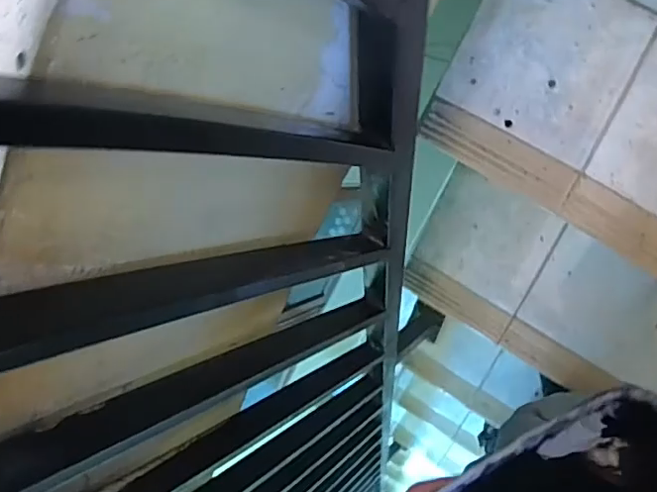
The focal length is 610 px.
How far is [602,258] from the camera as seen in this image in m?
0.879

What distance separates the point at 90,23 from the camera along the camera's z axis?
0.246 metres

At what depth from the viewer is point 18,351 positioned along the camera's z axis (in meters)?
0.258

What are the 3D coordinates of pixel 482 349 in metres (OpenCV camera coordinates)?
(0.331, 0.223, 1.275)

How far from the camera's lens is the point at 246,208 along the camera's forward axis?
0.459 meters

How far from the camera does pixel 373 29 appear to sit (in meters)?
0.393

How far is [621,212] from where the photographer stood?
614 millimetres

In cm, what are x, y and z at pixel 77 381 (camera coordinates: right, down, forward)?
(-17.2, 8.7, 38.0)

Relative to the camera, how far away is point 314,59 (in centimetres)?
41.9

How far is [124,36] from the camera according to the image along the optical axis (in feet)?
0.876

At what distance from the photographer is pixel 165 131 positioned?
26.2 cm
